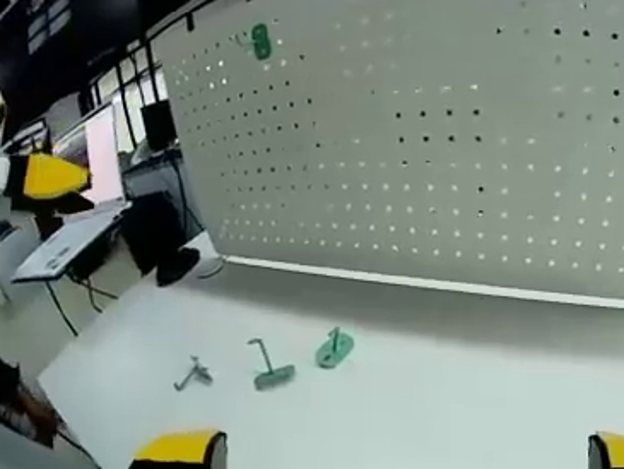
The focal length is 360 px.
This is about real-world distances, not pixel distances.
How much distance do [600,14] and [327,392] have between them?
0.417 metres

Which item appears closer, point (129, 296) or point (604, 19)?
point (604, 19)

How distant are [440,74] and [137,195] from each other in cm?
306.6

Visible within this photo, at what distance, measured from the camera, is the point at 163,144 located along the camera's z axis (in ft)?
9.316

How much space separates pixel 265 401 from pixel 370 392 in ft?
0.334

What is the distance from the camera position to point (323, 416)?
0.287 metres

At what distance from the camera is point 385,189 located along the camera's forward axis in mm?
386

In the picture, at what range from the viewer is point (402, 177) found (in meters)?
0.368

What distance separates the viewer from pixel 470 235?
352 millimetres

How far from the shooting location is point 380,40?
311 mm

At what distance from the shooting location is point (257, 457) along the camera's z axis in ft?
0.864

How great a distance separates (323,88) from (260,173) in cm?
15.5

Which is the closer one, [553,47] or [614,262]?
[553,47]

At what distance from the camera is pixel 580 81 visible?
0.224 m

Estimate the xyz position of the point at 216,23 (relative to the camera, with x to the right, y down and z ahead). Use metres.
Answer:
(-0.141, -0.273, 0.406)

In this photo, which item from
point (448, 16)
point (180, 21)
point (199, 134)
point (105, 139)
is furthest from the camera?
point (180, 21)

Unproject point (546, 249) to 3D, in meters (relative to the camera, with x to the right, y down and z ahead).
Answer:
(0.233, 0.011, 0.308)

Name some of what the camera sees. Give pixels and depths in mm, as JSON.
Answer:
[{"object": "green mounting plate", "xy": [262, 41], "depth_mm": 383}, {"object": "white perforated pegboard", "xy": [484, 130], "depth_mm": 296}, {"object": "small grey metal hook", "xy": [194, 374], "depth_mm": 381}]
